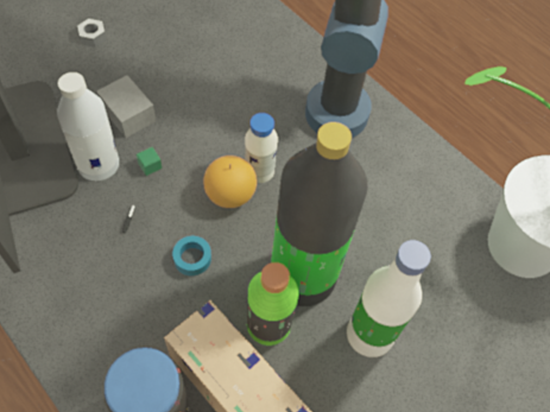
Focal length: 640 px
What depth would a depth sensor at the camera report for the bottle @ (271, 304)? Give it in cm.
69.6cm
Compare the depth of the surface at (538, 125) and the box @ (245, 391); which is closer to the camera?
the box @ (245, 391)
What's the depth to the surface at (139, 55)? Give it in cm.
102.1cm
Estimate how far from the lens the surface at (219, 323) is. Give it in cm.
73.4cm
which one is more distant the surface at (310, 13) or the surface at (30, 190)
the surface at (310, 13)
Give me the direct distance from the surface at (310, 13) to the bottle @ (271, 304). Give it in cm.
163.8cm
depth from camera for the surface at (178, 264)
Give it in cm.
82.3cm
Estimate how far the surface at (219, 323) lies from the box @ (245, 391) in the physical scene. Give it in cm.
8.2cm
